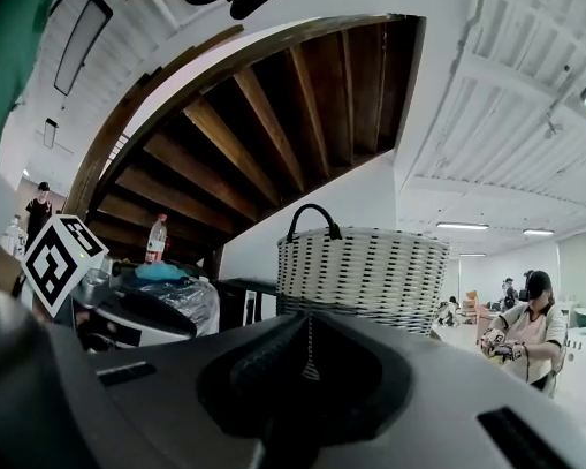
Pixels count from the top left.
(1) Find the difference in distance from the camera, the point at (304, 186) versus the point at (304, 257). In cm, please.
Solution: 137.5 cm
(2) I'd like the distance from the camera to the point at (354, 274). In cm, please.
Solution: 27.4 cm
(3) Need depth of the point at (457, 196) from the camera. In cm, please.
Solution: 208.0 cm
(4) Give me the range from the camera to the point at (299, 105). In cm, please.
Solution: 91.7 cm
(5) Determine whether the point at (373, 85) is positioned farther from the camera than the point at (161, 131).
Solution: Yes
